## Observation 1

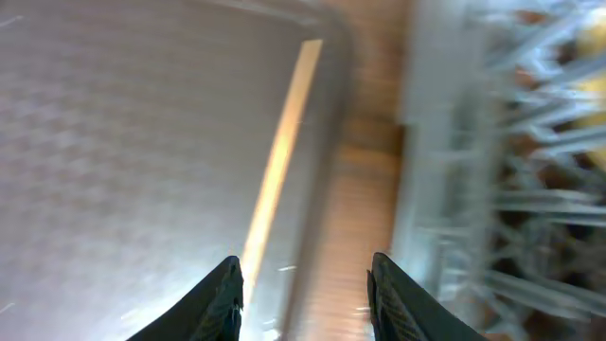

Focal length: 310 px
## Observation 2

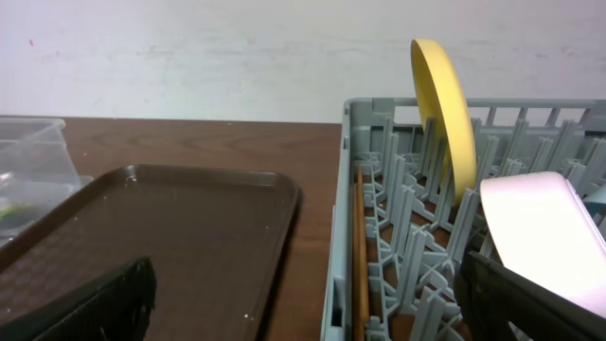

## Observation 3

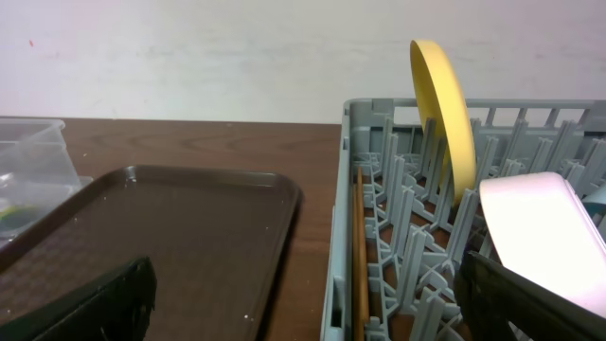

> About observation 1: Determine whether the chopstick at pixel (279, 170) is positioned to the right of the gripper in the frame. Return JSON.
{"answer": false}
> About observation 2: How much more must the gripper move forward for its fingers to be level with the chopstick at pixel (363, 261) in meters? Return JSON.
{"answer_m": 0.149}
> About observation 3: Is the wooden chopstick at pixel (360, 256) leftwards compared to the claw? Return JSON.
{"answer": false}
